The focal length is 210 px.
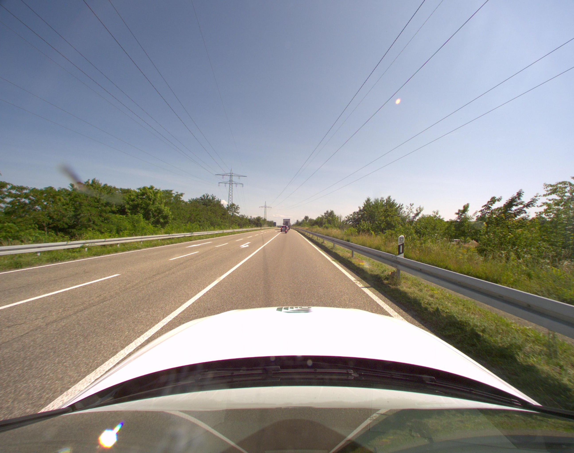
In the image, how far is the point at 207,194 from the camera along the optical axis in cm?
6663

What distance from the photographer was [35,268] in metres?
7.73

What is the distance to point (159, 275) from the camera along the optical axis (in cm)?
678

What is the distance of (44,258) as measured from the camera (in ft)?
28.4

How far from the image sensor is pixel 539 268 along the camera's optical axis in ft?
20.5

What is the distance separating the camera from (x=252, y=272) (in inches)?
277

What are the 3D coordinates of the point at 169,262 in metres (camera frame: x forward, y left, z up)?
(9.19, 5.20, -1.55)

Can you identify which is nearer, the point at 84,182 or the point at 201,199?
the point at 84,182

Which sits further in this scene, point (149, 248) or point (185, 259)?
point (149, 248)

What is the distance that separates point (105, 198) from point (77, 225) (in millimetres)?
3321

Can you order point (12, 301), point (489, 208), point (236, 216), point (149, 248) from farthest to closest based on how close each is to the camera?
point (236, 216) → point (489, 208) → point (149, 248) → point (12, 301)

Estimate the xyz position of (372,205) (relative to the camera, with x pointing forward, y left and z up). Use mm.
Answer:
(42062, -15865, 3876)

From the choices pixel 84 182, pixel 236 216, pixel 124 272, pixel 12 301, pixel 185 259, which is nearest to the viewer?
pixel 12 301

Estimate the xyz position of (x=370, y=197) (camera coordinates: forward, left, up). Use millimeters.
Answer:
(42396, -15643, 5444)

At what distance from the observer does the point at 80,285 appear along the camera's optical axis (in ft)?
18.2

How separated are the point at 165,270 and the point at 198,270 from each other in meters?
1.22

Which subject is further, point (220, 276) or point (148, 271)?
point (148, 271)

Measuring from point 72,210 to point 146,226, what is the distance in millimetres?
5823

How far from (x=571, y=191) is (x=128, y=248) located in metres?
23.5

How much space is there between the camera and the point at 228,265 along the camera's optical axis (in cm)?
831

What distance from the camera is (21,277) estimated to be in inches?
254

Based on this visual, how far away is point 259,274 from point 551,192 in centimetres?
1560

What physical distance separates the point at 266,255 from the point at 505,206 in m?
17.5
